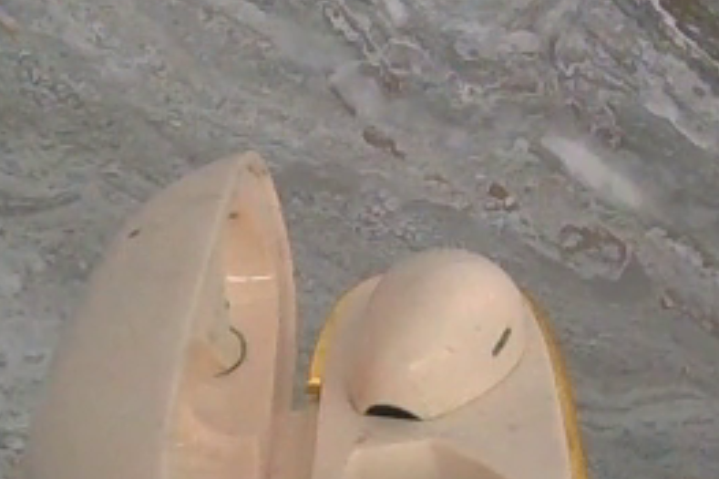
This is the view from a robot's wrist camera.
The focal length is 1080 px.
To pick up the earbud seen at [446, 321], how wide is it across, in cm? 1.4 centimetres
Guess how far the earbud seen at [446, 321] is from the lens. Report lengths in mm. 84 millimetres
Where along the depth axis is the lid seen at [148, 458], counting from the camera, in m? 0.067 metres
